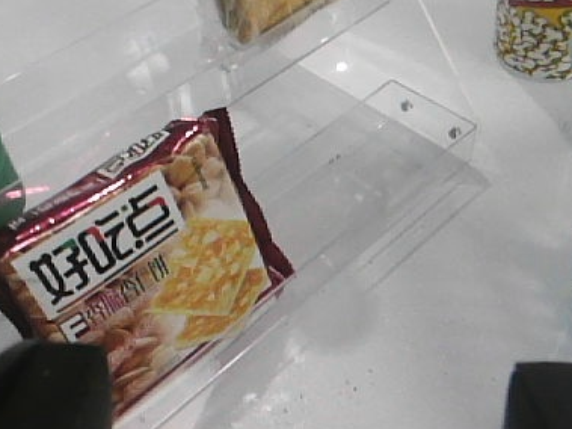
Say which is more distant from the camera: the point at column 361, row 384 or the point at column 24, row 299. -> The point at column 361, row 384
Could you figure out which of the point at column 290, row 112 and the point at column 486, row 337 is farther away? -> The point at column 290, row 112
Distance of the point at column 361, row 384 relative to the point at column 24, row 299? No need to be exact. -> 186 mm
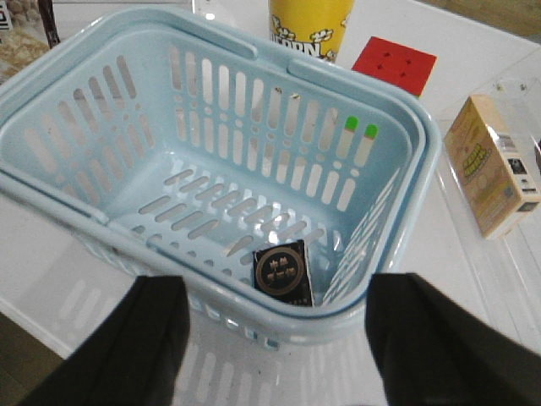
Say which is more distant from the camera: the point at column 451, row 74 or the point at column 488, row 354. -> The point at column 451, row 74
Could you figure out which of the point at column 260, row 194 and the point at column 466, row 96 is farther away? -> The point at column 466, row 96
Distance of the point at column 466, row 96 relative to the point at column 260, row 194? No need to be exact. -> 357 mm
